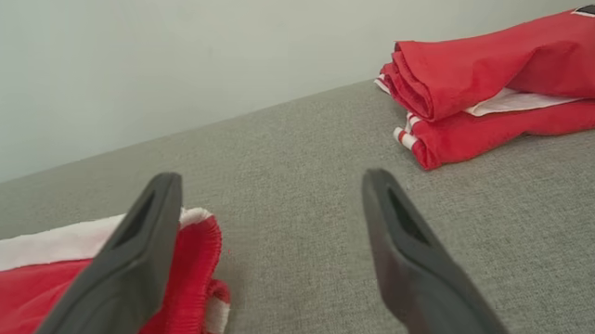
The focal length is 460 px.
Who's farther from the camera here, the spot at pixel <453, 135> or the spot at pixel <167, 52>?
The spot at pixel <167, 52>.
I'd like the distance from the camera to the spot at pixel <462, 289>.
Roughly 77 mm.
Tell which is farther away: the spot at pixel <514, 292> or the spot at pixel <176, 42>.
The spot at pixel <176, 42>.
Identify whichever of the spot at pixel <449, 192> and the spot at pixel <250, 97> lies farther from the camera.
The spot at pixel <250, 97>.
Give the 3D distance separating the spot at pixel <176, 42> and the spot at pixel <453, 135>.
Roughly 389 mm.
Checking: how far is the spot at pixel <250, 97> from the spot at pixel <167, 52>?
Roughly 117 mm.
Measure the straight-line distance from the spot at pixel <462, 289> to the spot at pixel <514, 292>.
Roughly 143 mm.
